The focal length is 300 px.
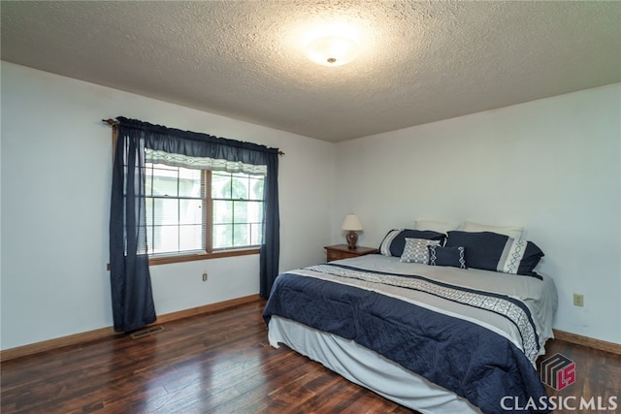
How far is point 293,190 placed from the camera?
4.48 meters

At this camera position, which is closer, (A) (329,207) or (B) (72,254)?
(B) (72,254)

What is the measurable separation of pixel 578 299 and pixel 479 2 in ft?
9.25

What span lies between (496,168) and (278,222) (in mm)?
2741

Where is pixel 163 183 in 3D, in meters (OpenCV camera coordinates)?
(-1.62, -0.26, 3.26)

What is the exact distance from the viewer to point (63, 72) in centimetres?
255

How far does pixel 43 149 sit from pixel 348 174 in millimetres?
3768

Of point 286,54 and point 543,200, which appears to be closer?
point 286,54

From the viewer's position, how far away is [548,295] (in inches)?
102

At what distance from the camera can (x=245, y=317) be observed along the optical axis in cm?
338

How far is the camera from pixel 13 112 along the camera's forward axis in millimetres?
2426

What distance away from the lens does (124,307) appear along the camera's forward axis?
2.87 metres

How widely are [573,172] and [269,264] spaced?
11.4 ft

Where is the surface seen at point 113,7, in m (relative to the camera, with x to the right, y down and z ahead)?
(-1.13, -1.15, 1.70)

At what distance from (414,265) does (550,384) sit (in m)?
1.32

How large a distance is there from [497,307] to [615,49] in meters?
2.03

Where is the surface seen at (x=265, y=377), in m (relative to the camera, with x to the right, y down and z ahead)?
(-0.33, 1.25, 2.17)

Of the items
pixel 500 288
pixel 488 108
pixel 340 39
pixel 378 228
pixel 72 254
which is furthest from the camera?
pixel 378 228

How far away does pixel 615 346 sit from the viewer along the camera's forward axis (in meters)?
2.61

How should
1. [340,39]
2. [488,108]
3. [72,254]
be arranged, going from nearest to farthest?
1. [340,39]
2. [72,254]
3. [488,108]

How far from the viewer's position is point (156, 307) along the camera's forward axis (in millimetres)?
3176

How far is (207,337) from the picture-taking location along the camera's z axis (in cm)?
285

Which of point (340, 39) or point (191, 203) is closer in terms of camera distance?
point (340, 39)
